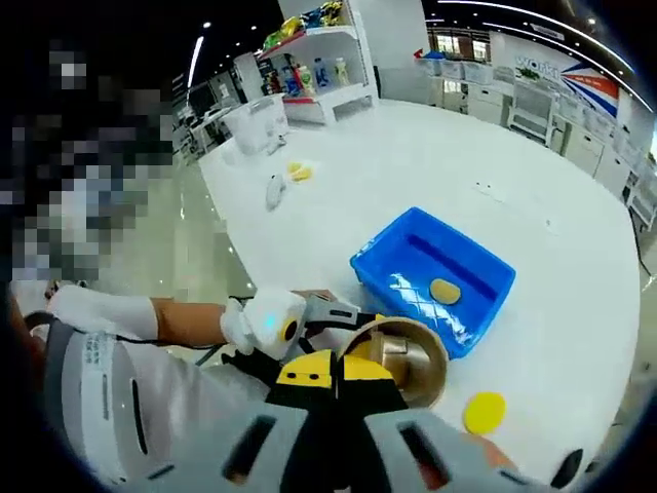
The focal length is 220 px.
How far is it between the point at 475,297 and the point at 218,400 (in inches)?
18.15

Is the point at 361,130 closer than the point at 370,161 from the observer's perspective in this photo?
No

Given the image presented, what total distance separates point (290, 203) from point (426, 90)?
2.44 metres

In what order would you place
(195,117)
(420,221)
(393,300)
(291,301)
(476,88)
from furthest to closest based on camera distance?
(195,117), (476,88), (420,221), (393,300), (291,301)

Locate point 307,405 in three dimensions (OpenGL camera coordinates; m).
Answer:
(-0.012, -0.056, -0.061)

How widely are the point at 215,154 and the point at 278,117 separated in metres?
0.64

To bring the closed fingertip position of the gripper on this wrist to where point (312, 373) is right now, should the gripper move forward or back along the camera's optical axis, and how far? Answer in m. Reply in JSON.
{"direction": "back", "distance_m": 0.043}

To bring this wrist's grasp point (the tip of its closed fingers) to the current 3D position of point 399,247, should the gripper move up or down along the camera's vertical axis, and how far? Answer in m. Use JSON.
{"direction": "up", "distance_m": 0.056}

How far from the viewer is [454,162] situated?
566 mm

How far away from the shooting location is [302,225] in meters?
0.53

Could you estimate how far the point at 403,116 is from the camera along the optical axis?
0.88 m

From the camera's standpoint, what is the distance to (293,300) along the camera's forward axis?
20.9 cm

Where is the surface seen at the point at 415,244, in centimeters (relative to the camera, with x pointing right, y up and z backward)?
(14.8, 0.5, -41.1)

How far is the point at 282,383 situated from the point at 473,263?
354 mm

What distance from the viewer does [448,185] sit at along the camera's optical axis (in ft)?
1.67

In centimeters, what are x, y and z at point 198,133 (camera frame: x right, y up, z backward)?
(-334.8, 270.6, -377.1)

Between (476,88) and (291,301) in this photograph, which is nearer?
(291,301)

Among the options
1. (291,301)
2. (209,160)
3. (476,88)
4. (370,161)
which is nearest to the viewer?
(291,301)

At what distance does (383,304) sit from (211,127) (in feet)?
17.90

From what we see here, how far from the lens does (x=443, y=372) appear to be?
10.7 centimetres

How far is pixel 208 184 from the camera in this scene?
34.78 inches

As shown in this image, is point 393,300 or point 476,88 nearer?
point 393,300

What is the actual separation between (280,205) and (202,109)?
598.4cm

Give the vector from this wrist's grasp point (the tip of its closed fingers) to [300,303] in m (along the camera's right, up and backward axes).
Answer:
(-0.053, -0.004, -0.093)

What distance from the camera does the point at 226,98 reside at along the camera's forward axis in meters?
4.09

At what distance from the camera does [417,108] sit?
0.94 m

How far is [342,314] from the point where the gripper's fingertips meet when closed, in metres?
0.12
